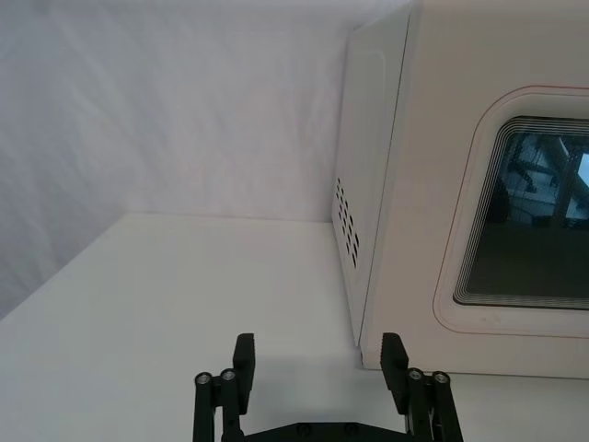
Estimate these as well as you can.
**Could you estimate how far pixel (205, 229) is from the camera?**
About 49.0 centimetres

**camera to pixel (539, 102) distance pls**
About 18.3 centimetres

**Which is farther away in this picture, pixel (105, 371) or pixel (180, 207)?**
Pixel (180, 207)

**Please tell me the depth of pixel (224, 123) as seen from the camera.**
About 47.8 centimetres

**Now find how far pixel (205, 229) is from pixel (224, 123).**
About 14.2 centimetres

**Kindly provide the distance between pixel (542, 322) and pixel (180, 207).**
About 44.9 centimetres

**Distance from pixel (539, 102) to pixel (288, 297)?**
About 25.3 centimetres

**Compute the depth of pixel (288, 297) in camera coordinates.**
About 35.2 centimetres

